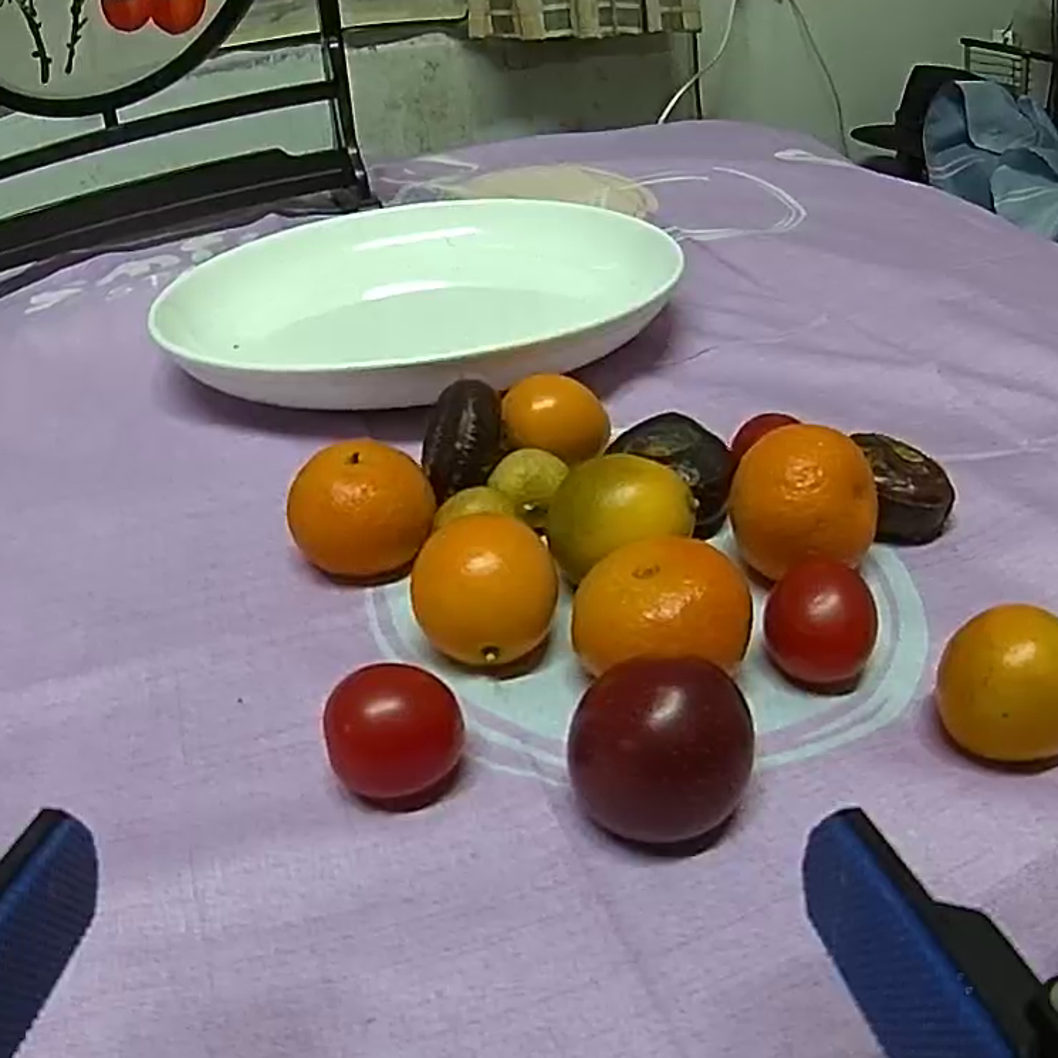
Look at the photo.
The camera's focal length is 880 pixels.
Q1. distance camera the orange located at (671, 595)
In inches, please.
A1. 7 inches.

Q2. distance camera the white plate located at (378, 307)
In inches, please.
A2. 17 inches.

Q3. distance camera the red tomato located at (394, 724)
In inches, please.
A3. 7 inches.

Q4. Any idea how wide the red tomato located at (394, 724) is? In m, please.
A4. 0.03 meters.

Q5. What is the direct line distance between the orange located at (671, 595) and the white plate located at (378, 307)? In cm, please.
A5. 29 centimeters.

